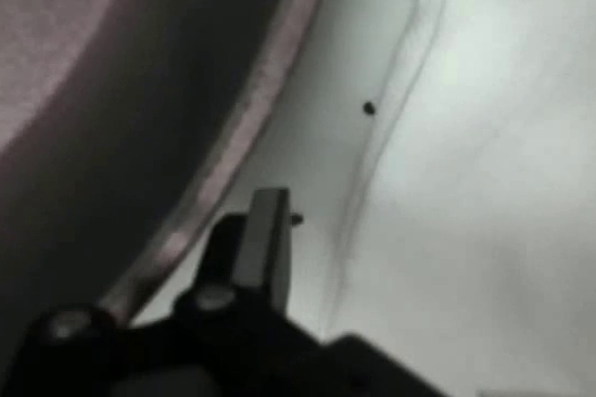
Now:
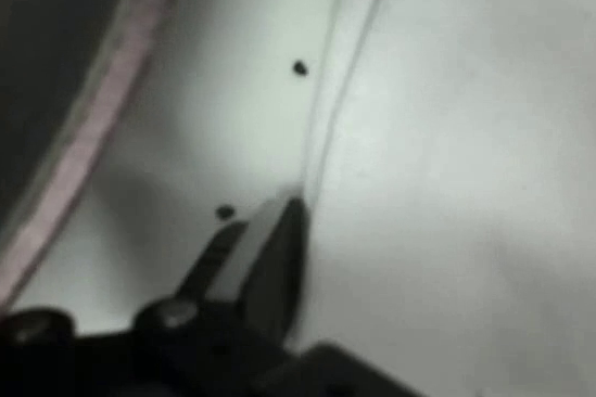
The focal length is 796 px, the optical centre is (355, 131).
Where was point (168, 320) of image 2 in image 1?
on the gripper
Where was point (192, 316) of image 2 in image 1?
on the gripper
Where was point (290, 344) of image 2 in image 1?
on the gripper
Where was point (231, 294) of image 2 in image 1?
on the gripper
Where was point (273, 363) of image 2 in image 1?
on the gripper
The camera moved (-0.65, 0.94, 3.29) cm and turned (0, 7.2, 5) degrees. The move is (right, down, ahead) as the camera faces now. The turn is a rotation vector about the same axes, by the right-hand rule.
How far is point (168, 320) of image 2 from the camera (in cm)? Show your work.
Same point in image 1: it moves with the camera, so can't triangulate
Estimated depth ≈ 11.1 cm
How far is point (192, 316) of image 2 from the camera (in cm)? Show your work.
Same point in image 1: it moves with the camera, so can't triangulate
Estimated depth ≈ 11.0 cm
